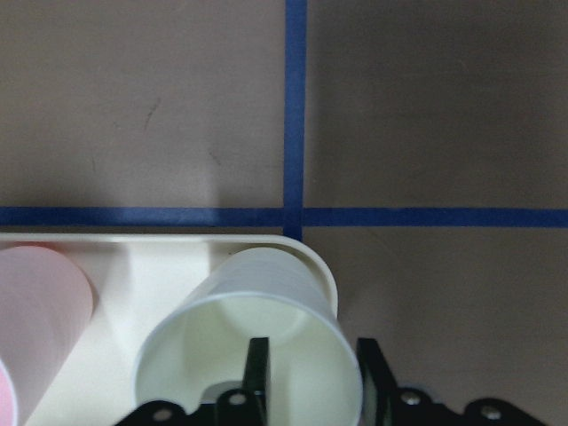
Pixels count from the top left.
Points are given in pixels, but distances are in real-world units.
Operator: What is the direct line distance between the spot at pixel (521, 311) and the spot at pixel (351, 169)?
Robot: 122mm
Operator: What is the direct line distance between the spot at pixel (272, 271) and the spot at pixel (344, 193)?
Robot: 61mm
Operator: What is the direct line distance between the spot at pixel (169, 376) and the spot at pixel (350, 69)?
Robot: 160mm
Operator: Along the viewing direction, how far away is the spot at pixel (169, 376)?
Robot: 173mm
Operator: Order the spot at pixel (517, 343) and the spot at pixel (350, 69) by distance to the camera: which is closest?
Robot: the spot at pixel (350, 69)
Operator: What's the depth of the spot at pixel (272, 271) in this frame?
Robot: 173mm
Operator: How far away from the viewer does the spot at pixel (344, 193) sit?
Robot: 208mm
